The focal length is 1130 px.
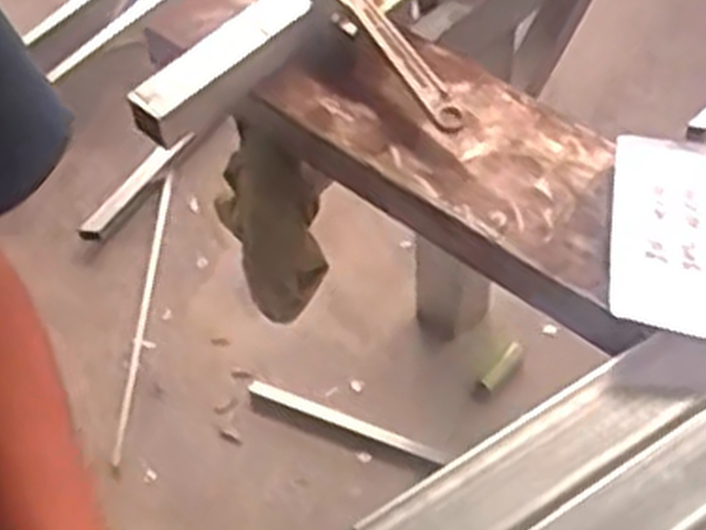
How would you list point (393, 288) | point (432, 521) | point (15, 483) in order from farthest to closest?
point (393, 288), point (432, 521), point (15, 483)

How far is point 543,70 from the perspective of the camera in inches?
51.93

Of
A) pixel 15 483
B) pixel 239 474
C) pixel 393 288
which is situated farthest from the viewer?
pixel 393 288

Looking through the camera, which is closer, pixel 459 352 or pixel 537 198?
pixel 537 198

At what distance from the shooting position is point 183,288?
182.1 cm

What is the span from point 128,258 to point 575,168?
3.573 ft

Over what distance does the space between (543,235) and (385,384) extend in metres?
0.80

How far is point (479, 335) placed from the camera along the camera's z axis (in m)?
1.70

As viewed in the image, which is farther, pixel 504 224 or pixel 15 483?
pixel 504 224

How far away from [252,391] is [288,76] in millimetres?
752

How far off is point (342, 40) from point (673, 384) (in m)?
0.43

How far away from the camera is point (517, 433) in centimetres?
77.7

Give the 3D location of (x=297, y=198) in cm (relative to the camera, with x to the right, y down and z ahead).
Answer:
(-5.2, -6.2, 105.8)

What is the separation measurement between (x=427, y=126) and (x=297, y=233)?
0.18 metres

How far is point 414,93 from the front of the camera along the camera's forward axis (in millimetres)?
971

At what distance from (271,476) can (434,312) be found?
0.36m

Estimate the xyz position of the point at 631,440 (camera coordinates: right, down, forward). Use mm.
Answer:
(187, 118, 749)

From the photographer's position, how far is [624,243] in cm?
86.0

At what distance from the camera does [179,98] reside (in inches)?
38.24

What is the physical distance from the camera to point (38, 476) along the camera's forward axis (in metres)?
0.47

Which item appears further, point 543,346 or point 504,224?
point 543,346

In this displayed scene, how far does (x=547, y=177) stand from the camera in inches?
37.03

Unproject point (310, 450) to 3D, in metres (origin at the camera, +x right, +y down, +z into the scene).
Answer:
(-0.059, 0.263, 1.598)
